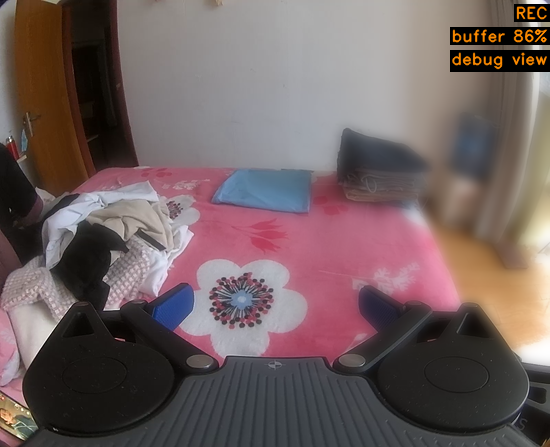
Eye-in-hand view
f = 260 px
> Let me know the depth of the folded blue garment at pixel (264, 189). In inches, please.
31.5
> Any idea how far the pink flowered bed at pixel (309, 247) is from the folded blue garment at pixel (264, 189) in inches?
11.3
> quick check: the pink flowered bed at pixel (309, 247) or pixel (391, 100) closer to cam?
pink flowered bed at pixel (309, 247)
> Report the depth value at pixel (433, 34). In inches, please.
37.3
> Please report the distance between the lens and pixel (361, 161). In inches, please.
25.5
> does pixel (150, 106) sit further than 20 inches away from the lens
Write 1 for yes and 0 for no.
1
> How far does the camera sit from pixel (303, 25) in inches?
43.6
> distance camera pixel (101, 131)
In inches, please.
88.9
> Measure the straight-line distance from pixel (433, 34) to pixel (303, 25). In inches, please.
30.1
